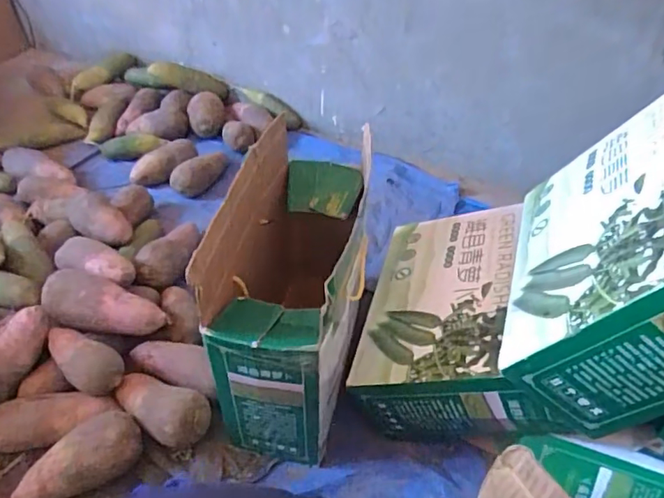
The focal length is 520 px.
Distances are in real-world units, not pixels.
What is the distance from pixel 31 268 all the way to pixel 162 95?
62.9 centimetres

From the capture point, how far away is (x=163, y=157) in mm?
1166

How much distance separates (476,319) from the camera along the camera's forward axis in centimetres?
68.0

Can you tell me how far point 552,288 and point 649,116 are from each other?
0.251 metres

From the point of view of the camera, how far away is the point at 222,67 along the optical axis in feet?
4.383

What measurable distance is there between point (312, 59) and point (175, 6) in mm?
367

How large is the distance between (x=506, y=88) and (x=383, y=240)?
1.337ft

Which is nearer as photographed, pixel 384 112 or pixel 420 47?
pixel 420 47

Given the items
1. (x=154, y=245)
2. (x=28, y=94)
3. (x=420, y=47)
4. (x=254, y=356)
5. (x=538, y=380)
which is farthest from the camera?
(x=28, y=94)

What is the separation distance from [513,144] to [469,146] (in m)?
0.098

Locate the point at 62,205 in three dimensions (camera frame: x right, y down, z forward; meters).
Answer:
(-0.522, -0.084, 1.032)

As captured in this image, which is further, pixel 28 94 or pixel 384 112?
pixel 28 94

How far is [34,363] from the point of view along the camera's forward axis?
0.763m

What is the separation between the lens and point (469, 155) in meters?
1.197

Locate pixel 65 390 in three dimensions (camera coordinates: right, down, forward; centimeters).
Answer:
(-38.8, 20.6, 77.6)

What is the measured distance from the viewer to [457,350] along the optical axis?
2.150 ft

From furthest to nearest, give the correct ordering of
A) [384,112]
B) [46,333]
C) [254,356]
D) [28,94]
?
[28,94]
[384,112]
[46,333]
[254,356]

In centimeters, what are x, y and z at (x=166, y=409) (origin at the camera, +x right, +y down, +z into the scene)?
(-22.0, 21.3, 70.6)

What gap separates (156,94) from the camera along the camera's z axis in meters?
1.334

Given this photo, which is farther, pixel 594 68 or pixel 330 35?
pixel 330 35

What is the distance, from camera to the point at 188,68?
130.4 centimetres

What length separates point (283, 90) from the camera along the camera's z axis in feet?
4.257

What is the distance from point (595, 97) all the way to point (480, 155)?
267 mm
